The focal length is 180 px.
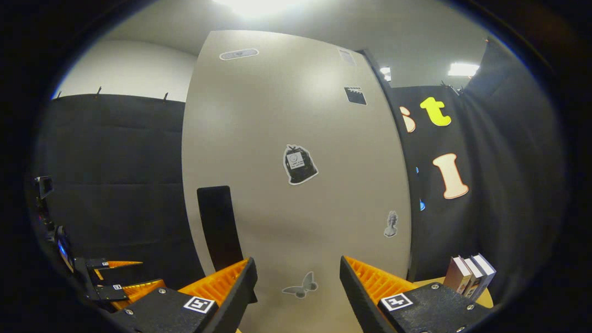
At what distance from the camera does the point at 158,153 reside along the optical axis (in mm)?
584

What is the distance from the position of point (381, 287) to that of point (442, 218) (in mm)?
921

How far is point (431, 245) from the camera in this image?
0.610 m

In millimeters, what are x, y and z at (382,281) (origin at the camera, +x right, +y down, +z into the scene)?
(59, 86, 84)

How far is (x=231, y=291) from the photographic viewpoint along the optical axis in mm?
79

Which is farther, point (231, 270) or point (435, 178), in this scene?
point (435, 178)

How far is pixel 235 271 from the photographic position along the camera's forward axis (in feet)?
0.361

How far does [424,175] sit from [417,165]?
0.257 feet

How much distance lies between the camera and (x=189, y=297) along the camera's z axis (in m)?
0.055

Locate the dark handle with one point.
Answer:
(218, 226)

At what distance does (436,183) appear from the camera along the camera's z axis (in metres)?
0.728

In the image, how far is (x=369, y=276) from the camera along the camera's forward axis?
96 mm

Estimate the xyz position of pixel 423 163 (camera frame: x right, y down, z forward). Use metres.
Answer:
(0.725, -0.039, 0.817)

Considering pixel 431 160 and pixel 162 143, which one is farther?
pixel 431 160

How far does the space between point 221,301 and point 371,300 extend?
0.089 meters

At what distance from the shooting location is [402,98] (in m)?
1.102

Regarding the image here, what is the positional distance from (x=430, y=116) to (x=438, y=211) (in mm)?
736

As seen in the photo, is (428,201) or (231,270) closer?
(231,270)
